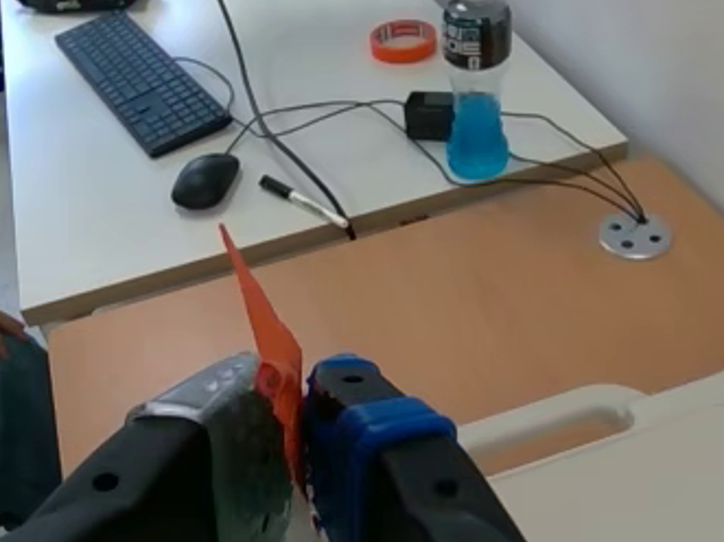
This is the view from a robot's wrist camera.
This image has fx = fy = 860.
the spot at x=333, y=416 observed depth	111 mm
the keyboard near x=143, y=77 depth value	1180 mm
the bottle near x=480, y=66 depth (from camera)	879 mm
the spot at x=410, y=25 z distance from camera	1221 mm
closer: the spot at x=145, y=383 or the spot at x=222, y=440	the spot at x=222, y=440
